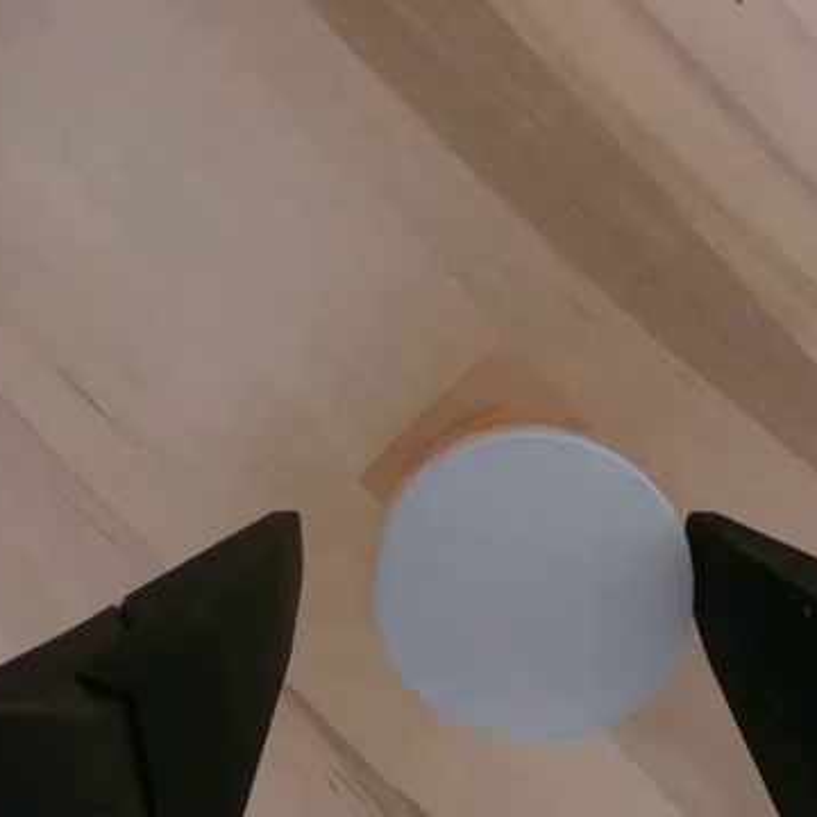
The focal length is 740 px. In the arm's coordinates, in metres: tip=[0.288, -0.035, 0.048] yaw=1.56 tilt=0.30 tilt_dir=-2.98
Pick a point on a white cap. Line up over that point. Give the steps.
White cap: pixel (534, 584)
Spot straight below the gripper: (504, 535)
Error right in the image ~ 0.004 m
Error up in the image ~ -0.006 m
Image right, in the arm's axes = (cos(yaw), sin(yaw)) = (cos(1.56), sin(1.56)) = (0.011, 1.000)
Image up, in the arm's axes = (-sin(yaw), cos(yaw)) = (-1.000, 0.011)
Move = error right * image right + error up * image up = 0.004 * (0.011, 1.000) + (-0.006) * (-1.000, 0.011) = (0.006, 0.004) m
Target = tip + move = (0.288, -0.035) + (0.006, 0.004) = (0.294, -0.031) m
Distance to move = sqrt(0.006**2 + 0.004**2) = 0.007 m
Lined up to begin with (within 0.02 m)? 0.007 < 0.02, so yes
